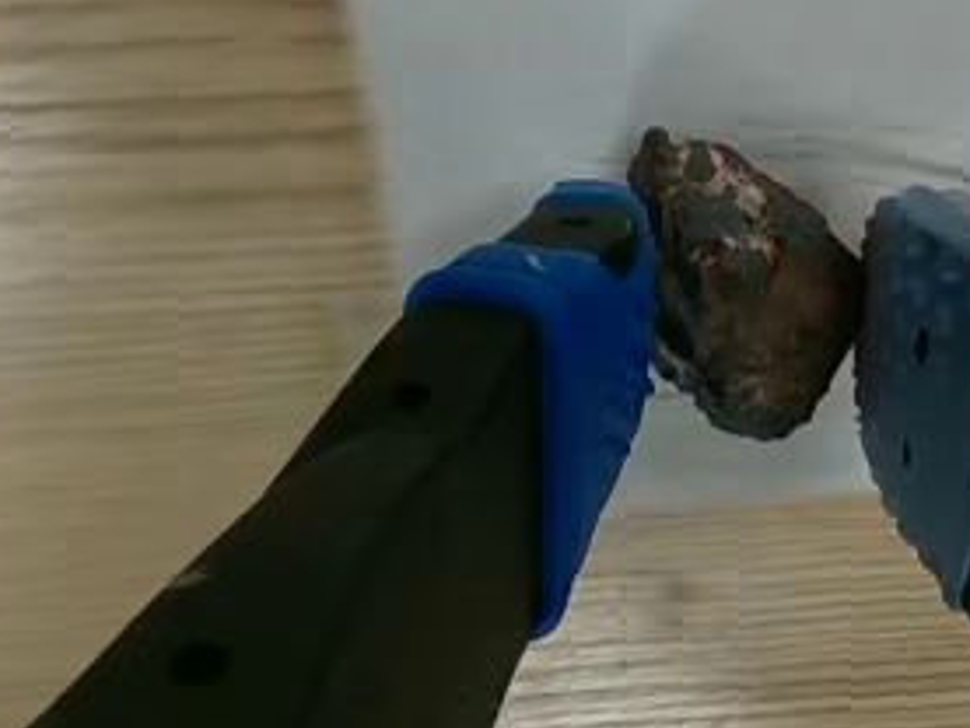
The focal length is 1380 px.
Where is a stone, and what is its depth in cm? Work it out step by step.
Location: (740, 285)
Opposite edges: (656, 294), (860, 262)
Span in pixels = √((860 − 656)² + (294 − 262)²) = 206 px
Physical span ≈ 2.0 cm
Distance = focal length × physical span ÷ span in pixels = 1380 × 2.0 ÷ 206 = 13.4 cm
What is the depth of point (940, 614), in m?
0.165
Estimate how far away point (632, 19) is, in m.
0.112
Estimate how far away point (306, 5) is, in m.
0.124
